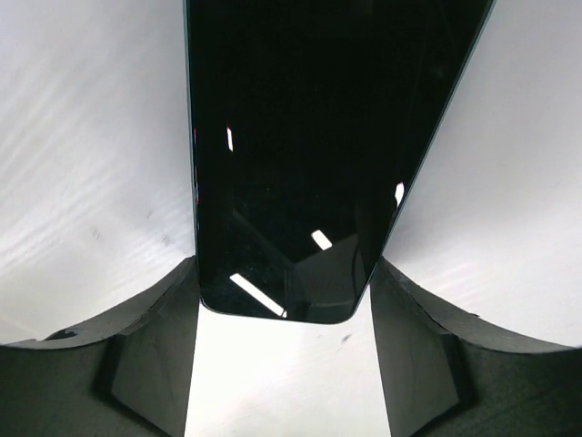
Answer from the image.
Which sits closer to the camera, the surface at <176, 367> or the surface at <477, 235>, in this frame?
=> Comparing the surface at <176, 367> and the surface at <477, 235>, the smaller distance from the camera belongs to the surface at <176, 367>.
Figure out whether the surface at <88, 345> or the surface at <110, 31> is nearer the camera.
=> Between the surface at <88, 345> and the surface at <110, 31>, the nearer to the camera turns out to be the surface at <88, 345>.
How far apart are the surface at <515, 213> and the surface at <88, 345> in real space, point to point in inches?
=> The 3D distance between the surface at <515, 213> and the surface at <88, 345> comes to 5.1 inches.
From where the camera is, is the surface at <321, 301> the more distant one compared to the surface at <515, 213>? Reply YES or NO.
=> YES
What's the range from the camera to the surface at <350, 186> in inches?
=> The range from the camera to the surface at <350, 186> is 4.4 inches.
